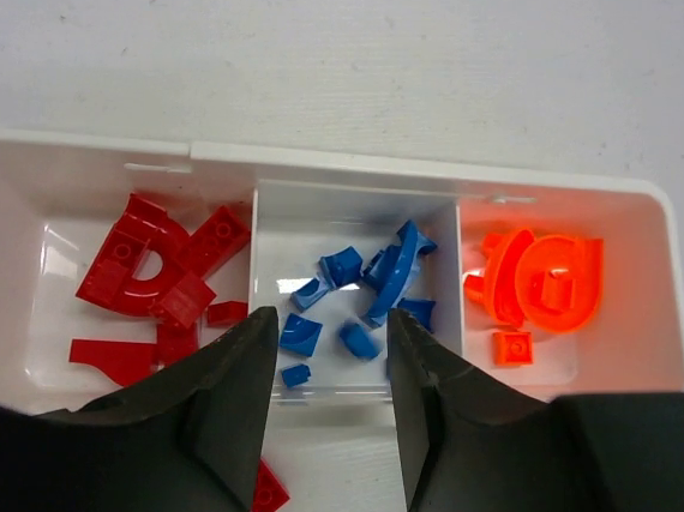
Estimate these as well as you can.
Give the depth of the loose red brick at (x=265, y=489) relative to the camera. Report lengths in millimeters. 195 mm
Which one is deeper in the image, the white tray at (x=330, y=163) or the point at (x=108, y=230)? the point at (x=108, y=230)
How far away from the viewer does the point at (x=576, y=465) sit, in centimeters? 3.4 cm
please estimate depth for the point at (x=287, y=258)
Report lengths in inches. 8.8 in
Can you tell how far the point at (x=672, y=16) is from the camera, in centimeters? 30.6 cm
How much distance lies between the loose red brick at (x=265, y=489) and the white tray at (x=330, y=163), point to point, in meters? 0.137 m
